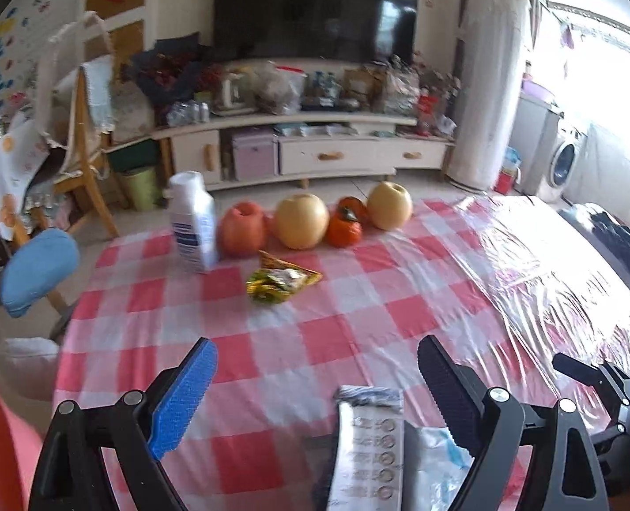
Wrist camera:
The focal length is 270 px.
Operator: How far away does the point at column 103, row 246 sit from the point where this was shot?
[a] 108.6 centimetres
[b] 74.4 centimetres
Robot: a
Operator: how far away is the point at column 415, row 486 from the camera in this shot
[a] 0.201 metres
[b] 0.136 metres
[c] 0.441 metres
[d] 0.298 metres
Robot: b
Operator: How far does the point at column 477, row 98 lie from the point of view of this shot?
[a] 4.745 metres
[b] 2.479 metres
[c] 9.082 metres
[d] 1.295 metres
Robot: d
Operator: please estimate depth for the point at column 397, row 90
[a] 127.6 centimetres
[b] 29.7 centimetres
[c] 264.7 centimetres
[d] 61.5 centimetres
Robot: a
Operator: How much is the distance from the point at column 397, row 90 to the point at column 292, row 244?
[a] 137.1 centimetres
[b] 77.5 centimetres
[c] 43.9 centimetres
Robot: a
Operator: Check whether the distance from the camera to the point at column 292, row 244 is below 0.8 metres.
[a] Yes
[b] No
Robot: a
